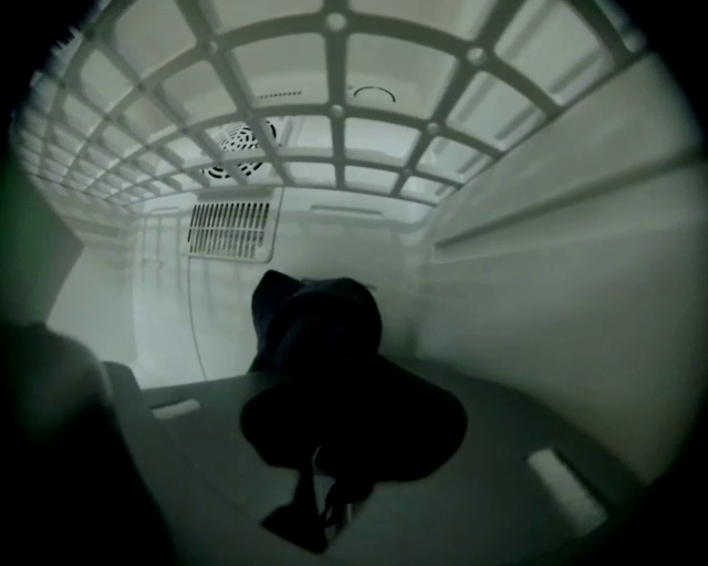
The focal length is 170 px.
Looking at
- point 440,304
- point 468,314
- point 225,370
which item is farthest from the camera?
point 225,370

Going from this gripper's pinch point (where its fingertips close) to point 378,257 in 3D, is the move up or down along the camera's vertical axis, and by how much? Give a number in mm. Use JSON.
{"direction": "up", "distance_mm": 66}

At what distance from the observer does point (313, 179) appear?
0.313ft

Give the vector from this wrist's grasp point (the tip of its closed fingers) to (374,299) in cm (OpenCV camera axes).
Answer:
(2.0, -3.5, 1.3)

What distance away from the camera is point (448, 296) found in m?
0.084

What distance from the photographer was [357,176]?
12.3 centimetres

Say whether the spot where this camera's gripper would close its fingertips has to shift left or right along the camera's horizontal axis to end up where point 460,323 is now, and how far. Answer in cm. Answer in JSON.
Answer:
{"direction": "right", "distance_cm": 5.8}

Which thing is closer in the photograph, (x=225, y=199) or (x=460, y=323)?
(x=460, y=323)

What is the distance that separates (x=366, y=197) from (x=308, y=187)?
0.047 metres

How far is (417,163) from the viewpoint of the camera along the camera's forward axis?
0.227ft

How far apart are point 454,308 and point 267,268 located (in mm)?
130

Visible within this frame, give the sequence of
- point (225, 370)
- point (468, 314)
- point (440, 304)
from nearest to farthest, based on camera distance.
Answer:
point (468, 314), point (440, 304), point (225, 370)

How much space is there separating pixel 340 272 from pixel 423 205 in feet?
0.267

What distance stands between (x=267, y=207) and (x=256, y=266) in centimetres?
5.0

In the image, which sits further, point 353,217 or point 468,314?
point 353,217

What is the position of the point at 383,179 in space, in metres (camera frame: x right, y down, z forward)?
(0.022, -0.077, 0.123)

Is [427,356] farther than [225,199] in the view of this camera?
No

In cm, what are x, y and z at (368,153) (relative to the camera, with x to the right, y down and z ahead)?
(0.6, -5.9, 7.0)

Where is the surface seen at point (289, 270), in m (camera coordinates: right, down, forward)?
(-0.051, -0.003, 0.121)

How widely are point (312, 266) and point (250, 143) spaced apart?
0.420ft

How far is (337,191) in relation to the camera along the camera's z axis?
12.4 cm

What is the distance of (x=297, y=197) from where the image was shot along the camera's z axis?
0.405 feet

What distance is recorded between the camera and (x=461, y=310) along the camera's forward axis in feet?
0.237

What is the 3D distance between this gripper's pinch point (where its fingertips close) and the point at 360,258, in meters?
0.068

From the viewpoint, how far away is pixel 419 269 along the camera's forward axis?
0.384 ft

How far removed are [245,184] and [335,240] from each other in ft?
0.254

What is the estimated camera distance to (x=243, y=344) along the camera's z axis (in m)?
0.118
